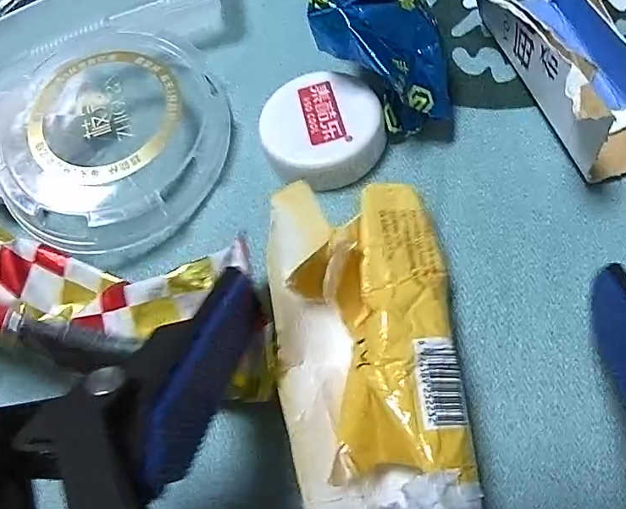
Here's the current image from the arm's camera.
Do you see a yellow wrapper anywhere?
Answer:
yes
